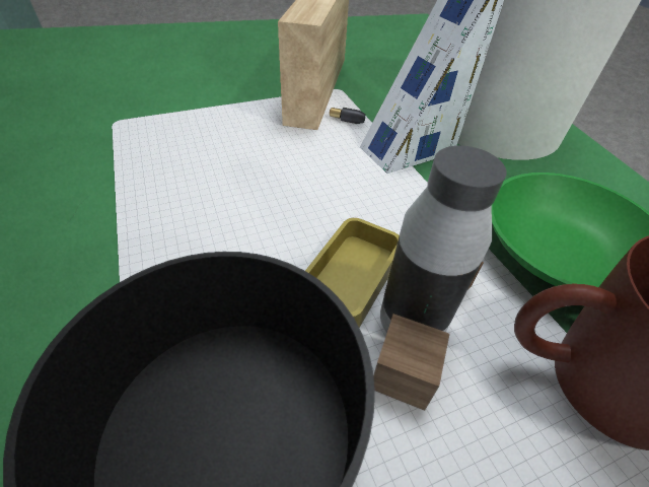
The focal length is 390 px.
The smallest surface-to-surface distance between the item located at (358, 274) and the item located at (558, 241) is 6.5 cm.
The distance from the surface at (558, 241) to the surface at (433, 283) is 16.7 cm.
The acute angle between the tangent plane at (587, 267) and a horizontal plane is 0°.
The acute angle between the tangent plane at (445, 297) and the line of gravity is 0°.
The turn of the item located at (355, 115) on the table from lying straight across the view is 18°.
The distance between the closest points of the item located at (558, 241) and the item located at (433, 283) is 5.3 cm.
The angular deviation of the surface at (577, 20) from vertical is 0°.
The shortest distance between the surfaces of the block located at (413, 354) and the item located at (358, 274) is 1.8 cm.
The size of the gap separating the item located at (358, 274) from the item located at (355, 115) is 16.6 cm.
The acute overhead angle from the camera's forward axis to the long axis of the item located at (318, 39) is 8°.
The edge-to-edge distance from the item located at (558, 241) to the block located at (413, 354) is 8.3 cm.
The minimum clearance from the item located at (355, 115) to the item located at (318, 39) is 0.7 cm.
